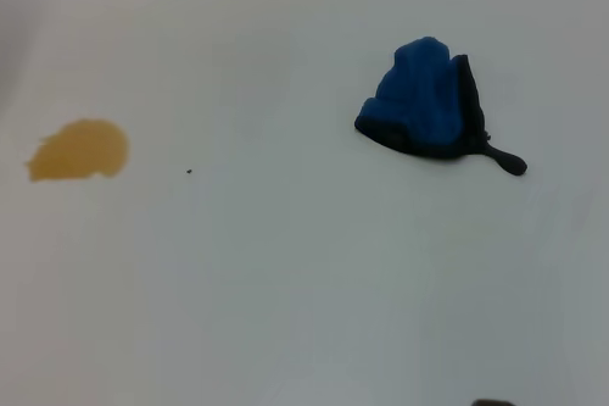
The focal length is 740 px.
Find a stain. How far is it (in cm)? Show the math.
Position in the image: (80, 151)
Edges: (34, 152), (129, 145)
Apparent span = √((129 − 34)² + (152 − 145)²) = 95 px
Physical span ≈ 7.7 cm
Distance = focal length × physical span / apparent span = 740 × 7.7 / 95 = 60.0 cm
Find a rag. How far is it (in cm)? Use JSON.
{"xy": [423, 101], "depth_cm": 59.9}
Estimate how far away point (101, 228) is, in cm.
56.9
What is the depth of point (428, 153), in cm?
58.9
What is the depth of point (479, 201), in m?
0.569
